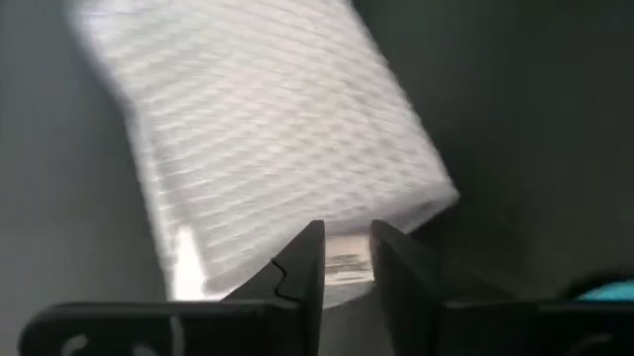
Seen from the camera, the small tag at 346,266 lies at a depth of 14.3 cm.
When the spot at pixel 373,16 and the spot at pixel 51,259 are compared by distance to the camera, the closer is the spot at pixel 373,16.
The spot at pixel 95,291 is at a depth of 18.7 cm.
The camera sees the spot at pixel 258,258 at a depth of 14.2 cm.
